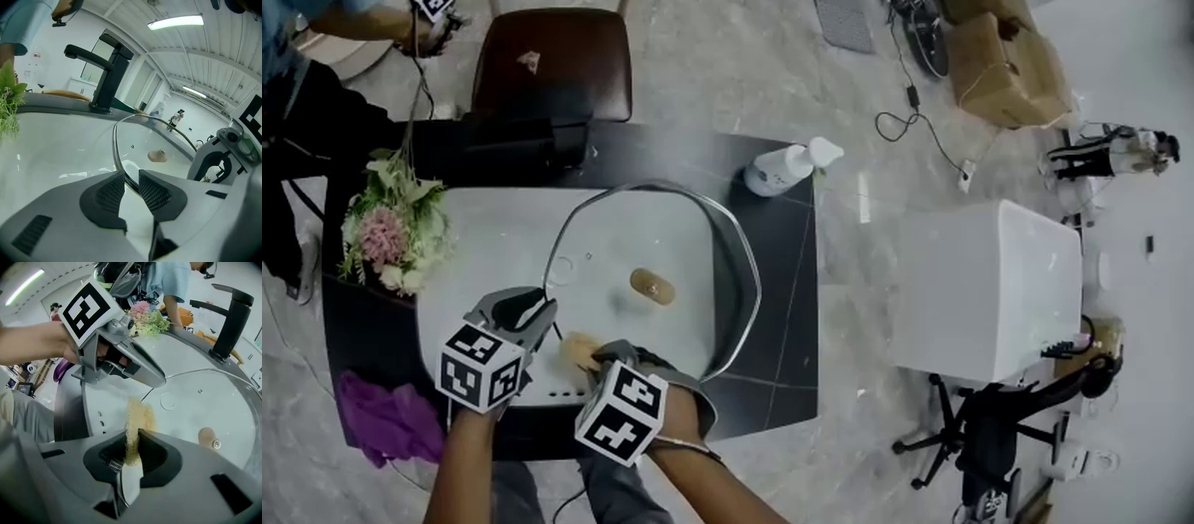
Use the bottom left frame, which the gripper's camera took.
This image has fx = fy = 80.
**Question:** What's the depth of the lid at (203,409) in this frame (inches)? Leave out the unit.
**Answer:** 4.5

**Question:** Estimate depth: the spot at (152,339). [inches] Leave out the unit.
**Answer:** 9.0

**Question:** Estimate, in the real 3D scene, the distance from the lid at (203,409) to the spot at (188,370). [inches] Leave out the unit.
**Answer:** 3.7

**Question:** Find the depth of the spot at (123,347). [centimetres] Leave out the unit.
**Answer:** 9.6

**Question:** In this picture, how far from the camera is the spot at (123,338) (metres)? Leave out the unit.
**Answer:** 0.106

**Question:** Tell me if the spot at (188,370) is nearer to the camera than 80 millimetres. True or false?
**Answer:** false

